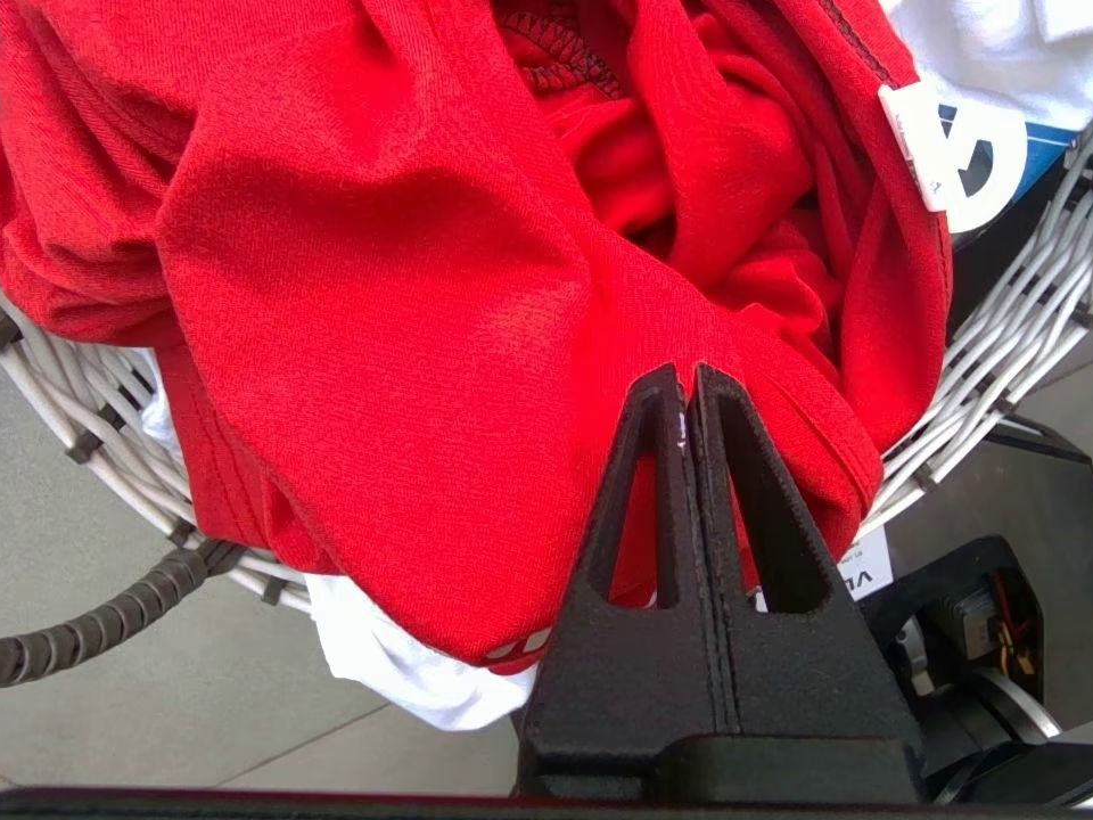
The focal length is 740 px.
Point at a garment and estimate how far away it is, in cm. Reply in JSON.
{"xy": [368, 285], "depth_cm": 12.4}
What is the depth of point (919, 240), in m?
0.16
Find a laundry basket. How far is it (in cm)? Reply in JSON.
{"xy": [1040, 319], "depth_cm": 28.2}
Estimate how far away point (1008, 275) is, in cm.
29.5
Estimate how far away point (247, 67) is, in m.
0.12
